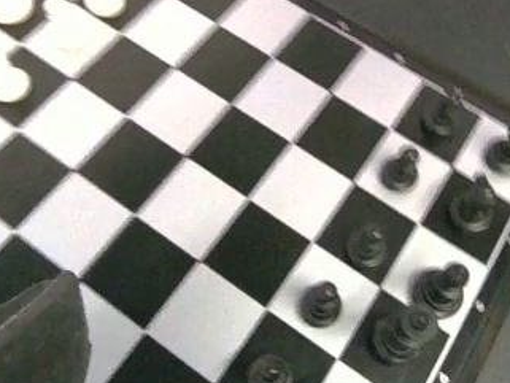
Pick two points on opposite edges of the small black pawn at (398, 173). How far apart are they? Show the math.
Physical span: about 1.9 cm
Edges: (386, 186), (418, 155)
Span in the image = sqrt((418 - 386)^2 + (186 - 155)^2) = 45 px
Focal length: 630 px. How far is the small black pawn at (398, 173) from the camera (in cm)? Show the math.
Distance from the camera = focal length * physical span / span in the image = 630 * 1.9 / 45 = 26.6 cm
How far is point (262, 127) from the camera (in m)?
0.271
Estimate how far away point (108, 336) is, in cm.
22.2
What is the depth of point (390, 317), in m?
0.230
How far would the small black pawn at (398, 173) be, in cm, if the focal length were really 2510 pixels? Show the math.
Distance from the camera = focal length * physical span / span in the image = 2510 * 1.9 / 45 = 106.0 cm
